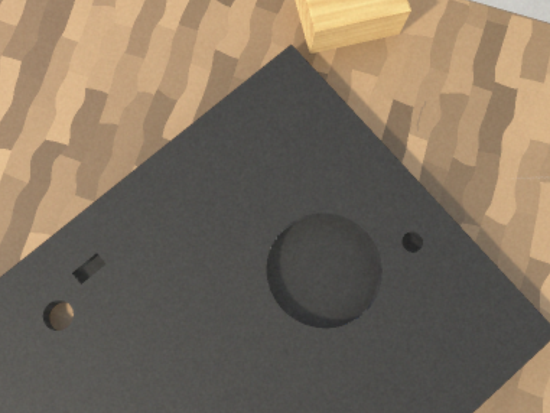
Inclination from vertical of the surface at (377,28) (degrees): 0
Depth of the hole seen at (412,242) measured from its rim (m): 0.006
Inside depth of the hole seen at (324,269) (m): 0.008
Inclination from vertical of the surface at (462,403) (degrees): 90
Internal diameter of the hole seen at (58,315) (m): 0.011
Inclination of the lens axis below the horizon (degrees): 78
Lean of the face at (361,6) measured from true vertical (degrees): 90
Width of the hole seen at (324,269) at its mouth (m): 0.043
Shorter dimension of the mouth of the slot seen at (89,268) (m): 0.006
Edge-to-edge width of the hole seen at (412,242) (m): 0.008
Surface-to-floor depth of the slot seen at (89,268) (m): 0.005
